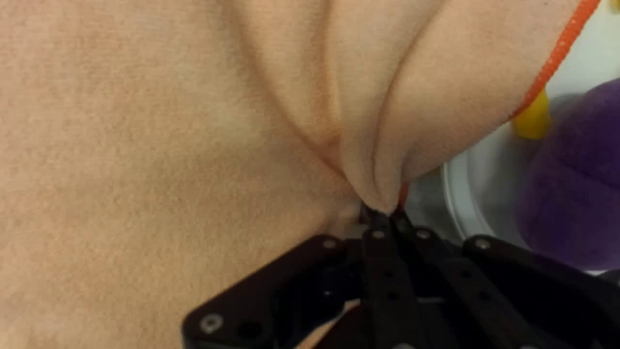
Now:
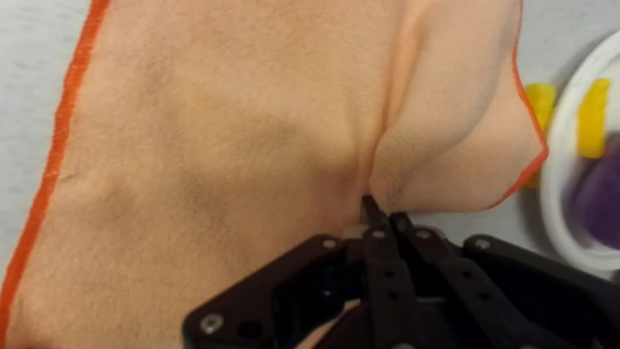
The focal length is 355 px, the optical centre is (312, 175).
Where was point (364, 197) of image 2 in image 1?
moved
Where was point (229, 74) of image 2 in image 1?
out of view
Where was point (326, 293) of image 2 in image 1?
on the gripper
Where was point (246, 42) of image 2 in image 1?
out of view
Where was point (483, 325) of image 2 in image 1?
on the gripper
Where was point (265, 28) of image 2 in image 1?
out of view
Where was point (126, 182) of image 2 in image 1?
out of view
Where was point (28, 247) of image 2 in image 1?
out of view
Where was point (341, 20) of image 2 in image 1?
out of view
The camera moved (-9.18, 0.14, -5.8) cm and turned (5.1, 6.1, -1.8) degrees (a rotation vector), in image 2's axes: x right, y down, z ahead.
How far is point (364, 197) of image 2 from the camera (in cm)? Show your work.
In image 1: it moved, so can't triangulate
Depth: about 16.5 cm
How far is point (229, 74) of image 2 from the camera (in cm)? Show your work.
In image 1: out of view, so can't triangulate
Depth: about 15.5 cm
